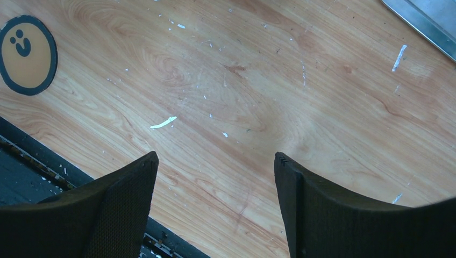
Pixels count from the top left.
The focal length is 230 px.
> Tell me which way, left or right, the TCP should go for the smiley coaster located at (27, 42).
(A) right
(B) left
(B)
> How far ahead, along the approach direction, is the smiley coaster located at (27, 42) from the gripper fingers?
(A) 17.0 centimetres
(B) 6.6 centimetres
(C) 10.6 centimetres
(A)
